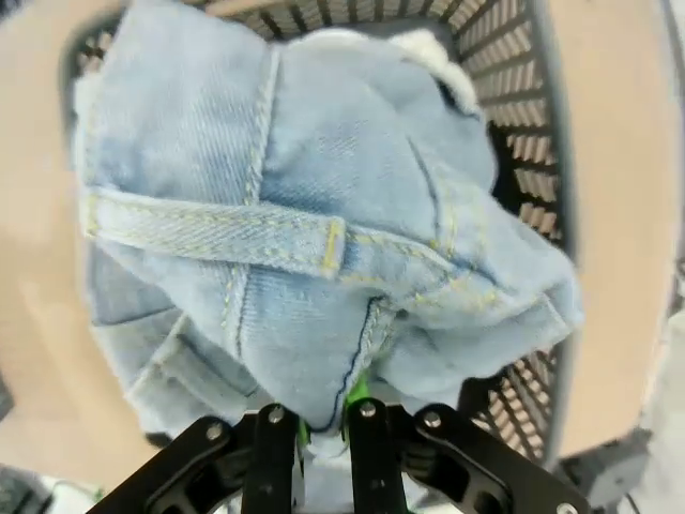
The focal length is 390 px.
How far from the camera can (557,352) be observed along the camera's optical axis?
174 millimetres

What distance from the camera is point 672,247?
0.271m

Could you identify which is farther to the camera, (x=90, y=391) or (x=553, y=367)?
(x=90, y=391)

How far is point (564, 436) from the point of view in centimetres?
34.4

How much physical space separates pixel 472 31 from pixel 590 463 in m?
1.481

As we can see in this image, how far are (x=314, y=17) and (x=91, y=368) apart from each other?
384 mm

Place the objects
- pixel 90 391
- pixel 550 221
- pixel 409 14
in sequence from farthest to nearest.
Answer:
pixel 90 391
pixel 409 14
pixel 550 221

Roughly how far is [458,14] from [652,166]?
0.698ft

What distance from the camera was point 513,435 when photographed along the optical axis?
230mm

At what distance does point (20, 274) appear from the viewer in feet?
1.020

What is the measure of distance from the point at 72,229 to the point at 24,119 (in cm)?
12.5

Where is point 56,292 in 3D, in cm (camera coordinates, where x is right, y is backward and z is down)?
(-28.5, -31.4, 2.7)

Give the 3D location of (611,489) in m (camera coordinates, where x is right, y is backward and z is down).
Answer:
(1.023, -1.036, 0.847)

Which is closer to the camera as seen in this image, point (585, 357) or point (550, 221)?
point (550, 221)

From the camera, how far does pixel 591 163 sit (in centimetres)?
25.6

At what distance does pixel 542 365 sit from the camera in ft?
0.641

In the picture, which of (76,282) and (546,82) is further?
(76,282)

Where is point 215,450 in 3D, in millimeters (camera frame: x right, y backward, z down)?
(-33, -90, 48)

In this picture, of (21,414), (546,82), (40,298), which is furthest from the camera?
(21,414)

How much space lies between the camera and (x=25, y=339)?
338 millimetres

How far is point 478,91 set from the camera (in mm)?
219

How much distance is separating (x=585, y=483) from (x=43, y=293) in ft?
5.252

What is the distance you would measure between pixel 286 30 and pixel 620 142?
0.270 m
